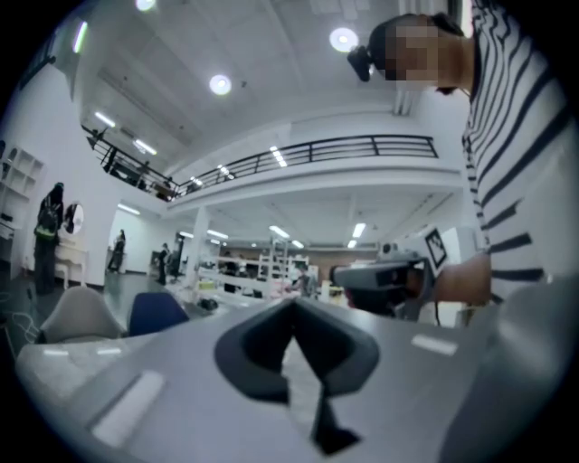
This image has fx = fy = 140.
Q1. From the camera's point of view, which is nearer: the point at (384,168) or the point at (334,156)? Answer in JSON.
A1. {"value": "point at (384,168)"}

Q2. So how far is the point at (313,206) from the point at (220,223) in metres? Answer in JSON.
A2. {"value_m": 3.95}

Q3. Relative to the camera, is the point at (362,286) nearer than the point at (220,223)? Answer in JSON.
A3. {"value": true}

